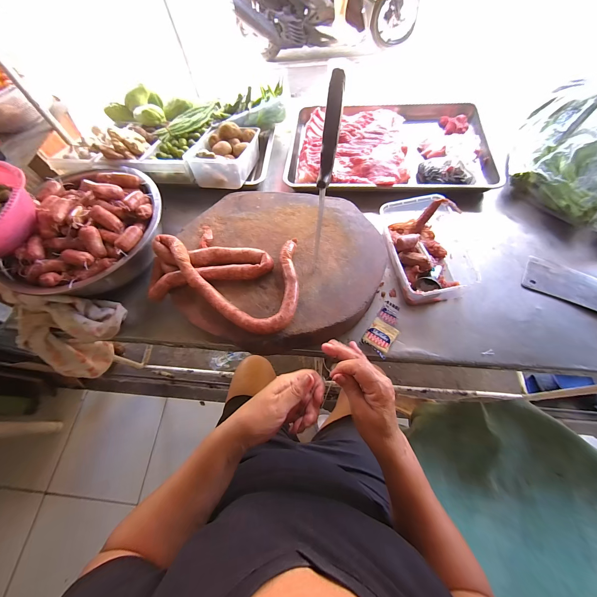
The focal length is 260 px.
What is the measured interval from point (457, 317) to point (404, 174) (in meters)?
0.42

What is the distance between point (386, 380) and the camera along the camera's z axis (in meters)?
0.34

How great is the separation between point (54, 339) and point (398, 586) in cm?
78.0

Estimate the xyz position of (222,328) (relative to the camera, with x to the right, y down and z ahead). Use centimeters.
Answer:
(-14.6, 5.8, 50.1)

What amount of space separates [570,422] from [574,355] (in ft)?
2.63

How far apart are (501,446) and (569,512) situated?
0.502ft

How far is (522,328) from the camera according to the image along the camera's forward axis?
549 millimetres

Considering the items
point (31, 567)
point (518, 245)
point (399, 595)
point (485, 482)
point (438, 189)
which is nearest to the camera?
point (399, 595)

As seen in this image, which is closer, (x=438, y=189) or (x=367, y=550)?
(x=367, y=550)

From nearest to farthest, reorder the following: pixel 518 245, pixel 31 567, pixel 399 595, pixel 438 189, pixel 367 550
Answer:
pixel 399 595
pixel 367 550
pixel 518 245
pixel 438 189
pixel 31 567

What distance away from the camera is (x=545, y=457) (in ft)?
1.89

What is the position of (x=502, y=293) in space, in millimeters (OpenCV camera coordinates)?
(454, -12, 581)

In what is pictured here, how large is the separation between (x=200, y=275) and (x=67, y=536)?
1.42 meters

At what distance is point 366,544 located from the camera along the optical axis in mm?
256

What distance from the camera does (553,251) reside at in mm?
614

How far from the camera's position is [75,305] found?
0.60 m

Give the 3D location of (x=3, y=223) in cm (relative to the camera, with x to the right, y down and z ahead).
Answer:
(-59.8, -15.3, 52.9)

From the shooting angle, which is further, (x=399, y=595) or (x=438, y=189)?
(x=438, y=189)

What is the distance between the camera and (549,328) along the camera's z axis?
0.54 metres

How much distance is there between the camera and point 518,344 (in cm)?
53.9

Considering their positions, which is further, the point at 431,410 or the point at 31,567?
the point at 31,567

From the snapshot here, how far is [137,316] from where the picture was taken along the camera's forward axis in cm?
66.8

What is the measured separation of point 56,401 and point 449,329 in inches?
64.86
